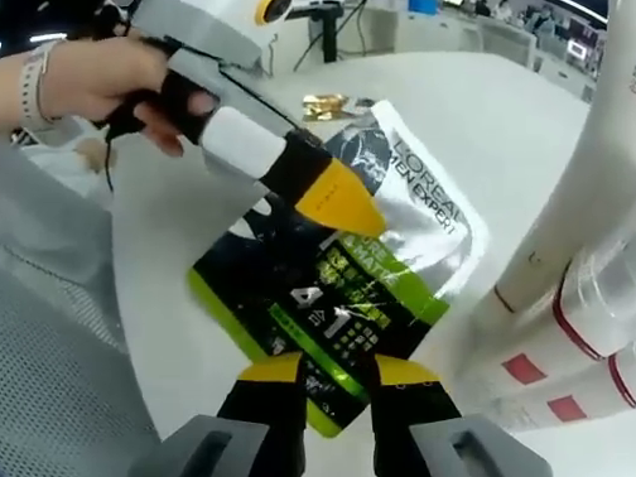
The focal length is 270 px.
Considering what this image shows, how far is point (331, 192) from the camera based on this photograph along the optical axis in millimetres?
118

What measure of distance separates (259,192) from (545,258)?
0.624 ft

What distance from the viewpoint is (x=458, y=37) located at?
1520mm

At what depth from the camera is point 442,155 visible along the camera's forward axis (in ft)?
0.726

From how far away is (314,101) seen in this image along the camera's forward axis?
1.003ft

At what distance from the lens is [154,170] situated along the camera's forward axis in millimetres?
246

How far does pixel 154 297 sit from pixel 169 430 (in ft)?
0.286

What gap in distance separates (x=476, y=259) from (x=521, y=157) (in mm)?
178

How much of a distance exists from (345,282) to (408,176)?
0.069 meters

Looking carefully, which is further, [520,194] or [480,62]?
[480,62]

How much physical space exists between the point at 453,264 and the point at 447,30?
2516 millimetres

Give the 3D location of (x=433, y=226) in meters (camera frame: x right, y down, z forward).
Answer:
(0.067, -0.007, 0.146)

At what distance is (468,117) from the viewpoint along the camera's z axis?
27.4 centimetres

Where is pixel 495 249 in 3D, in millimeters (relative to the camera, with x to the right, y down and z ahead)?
(120, 7, 153)

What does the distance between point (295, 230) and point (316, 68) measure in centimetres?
39.8

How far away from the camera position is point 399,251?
14.2 centimetres

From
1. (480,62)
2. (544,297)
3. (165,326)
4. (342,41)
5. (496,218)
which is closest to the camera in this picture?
(544,297)

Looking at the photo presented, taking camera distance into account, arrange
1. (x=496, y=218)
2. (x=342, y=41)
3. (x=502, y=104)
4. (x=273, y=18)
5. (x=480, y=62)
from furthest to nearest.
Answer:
(x=342, y=41), (x=480, y=62), (x=502, y=104), (x=496, y=218), (x=273, y=18)

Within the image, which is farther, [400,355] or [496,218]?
[496,218]

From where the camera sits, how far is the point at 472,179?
0.199 metres

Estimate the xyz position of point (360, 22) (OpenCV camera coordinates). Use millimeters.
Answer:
(442, -2617, 2417)

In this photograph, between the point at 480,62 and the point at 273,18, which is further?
the point at 480,62

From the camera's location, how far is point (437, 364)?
0.378ft
